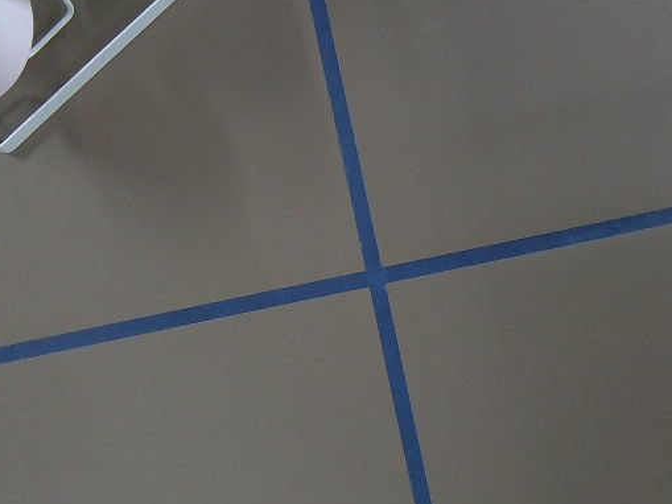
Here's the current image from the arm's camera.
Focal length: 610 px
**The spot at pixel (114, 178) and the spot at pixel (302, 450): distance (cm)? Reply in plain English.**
Somewhere around 19.6 cm.

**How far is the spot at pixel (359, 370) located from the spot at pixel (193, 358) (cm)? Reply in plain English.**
Estimated: 9.9 cm.

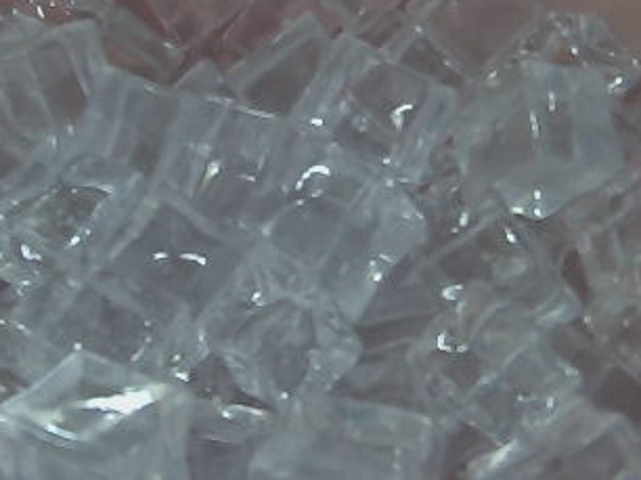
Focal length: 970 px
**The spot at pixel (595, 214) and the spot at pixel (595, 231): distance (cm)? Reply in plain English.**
Somewhere around 0.3 cm.

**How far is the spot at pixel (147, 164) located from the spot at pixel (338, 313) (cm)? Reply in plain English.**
Estimated: 4.7 cm.

